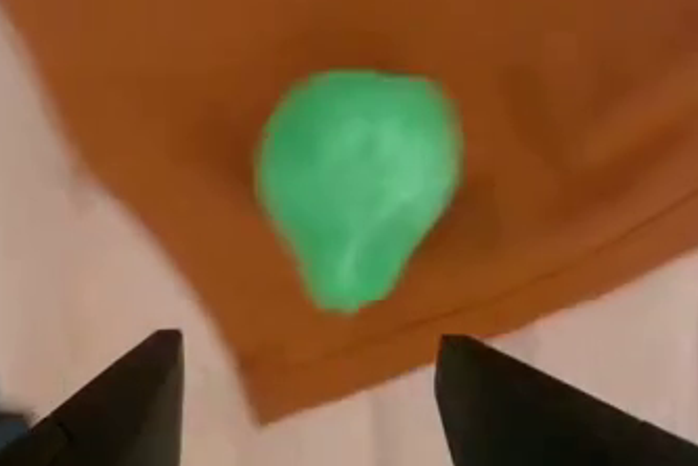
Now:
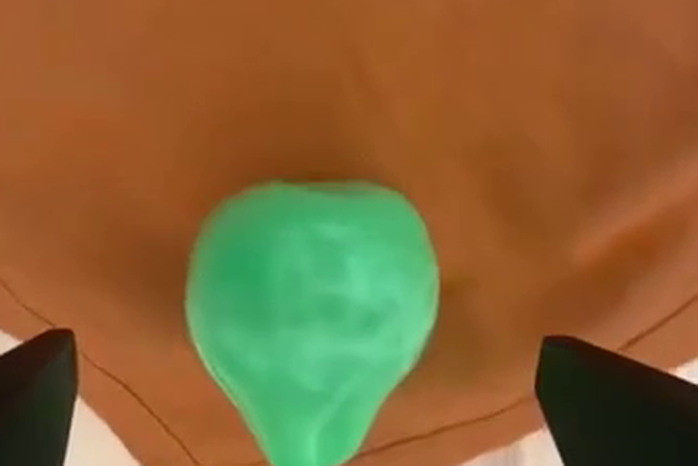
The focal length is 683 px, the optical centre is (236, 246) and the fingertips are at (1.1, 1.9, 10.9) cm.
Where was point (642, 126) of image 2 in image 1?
[643, 47]
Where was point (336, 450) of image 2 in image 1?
[370, 281]
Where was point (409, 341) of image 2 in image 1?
[433, 196]
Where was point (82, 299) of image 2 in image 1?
[179, 173]
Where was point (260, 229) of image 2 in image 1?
[320, 97]
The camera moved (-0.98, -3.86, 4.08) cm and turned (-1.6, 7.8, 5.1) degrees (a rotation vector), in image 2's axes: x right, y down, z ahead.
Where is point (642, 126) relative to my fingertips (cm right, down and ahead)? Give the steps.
Match in image 1: (643, 47)
Lens distortion: small
Without the rotation = (643, 47) rotated by (1.6, -7.8, -5.1) degrees = (510, 10)
Shift in x = 510 − 642 = -132 px
Pixels from centre = 510 − 236 = 274 px
Depth = (focal length × move right − pixels from centre × move ahead) / shift = (683 × (-0.98) − 274 × 4.08) / (-132) = (-669.34 − 1117.92) / (-132) = -1787.26 / (-132) = 13.5 cm
Right of the camera = (x − centre x) × depth / focal length = (642 − 236) × 13.5 / 683 = 8.0 cm
Down from the camera = (y − centre y) × depth / focal length = (126 − 246) × 13.5 / 683 = -2.4 cm
From the fingertips = (right, down, depth) − fingertips = (8.0, -2.4, 13.5) − (1.1, 1.9, 10.9) = (6.9, -4.3, 2.6) cm
Would closing now pinch that exact spot? no
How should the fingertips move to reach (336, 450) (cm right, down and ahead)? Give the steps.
Match in image 1: (370, 281)
Lens distortion: small
Without the rotation = (370, 281) rotated by (1.6, -7.8, -5.1) degrees = (277, 254)
Shift in y = 254 − 450 = -196 px
Pixels from centre = 254 − 246 = 8 px
Depth = (focal length × move down − pixels from centre × move ahead) / shift = (683 × (-3.86) − 8 × 4.08) / (-196) = (-2636.38 − 32.64) / (-196) = -2669.02 / (-196) = 13.6 cm
Right of the camera = (x − centre x) × depth / focal length = (336 − 236) × 13.6 / 683 = 2.0 cm
Down from the camera = (y − centre y) × depth / focal length = (450 − 246) × 13.6 / 683 = 4.1 cm
From the fingertips = (right, down, depth) − fingertips = (2.0, 4.1, 13.6) − (1.1, 1.9, 10.9) = (0.9, 2.2, 2.7) cm
Would closing now pinch that exact spot? no
